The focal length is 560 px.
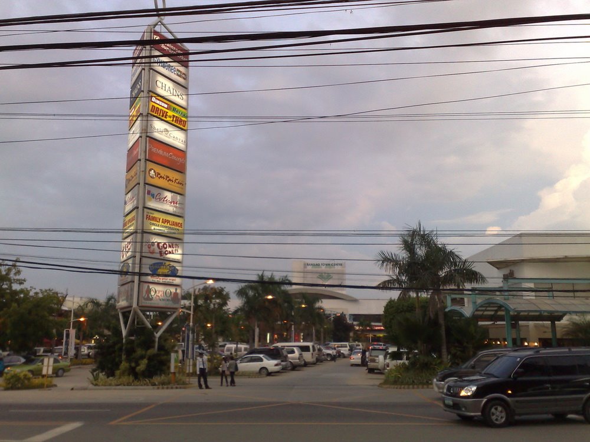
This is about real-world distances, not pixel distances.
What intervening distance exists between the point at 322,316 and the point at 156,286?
5275cm

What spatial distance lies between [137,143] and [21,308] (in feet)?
56.6

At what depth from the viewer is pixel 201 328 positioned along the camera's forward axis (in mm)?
44219

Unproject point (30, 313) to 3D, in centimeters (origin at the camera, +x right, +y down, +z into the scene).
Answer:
(-1870, 657, 3925)

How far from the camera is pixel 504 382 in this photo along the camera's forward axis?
12656mm

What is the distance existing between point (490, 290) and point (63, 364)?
1085 inches

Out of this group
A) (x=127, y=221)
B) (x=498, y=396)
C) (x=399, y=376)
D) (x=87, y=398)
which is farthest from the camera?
(x=127, y=221)

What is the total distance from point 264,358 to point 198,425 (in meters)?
23.9

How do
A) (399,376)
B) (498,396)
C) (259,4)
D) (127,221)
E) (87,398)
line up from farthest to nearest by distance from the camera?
(127,221)
(399,376)
(87,398)
(498,396)
(259,4)

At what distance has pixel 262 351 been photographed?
3862 cm

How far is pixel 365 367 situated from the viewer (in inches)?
1829

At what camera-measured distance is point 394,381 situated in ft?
83.4

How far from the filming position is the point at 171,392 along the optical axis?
928 inches

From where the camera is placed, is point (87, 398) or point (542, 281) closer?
point (87, 398)

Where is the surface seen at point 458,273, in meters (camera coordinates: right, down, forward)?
(7.89, 2.54, 26.77)

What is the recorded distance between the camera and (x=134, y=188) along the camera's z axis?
2919cm

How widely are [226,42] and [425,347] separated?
2018cm

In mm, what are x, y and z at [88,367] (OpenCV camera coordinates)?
(-18410, 13090, 49594)

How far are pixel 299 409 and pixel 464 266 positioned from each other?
1385 cm

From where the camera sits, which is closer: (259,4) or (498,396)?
(259,4)

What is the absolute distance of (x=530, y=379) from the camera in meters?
12.8

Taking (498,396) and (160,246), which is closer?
(498,396)

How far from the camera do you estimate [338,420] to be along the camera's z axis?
1364 centimetres
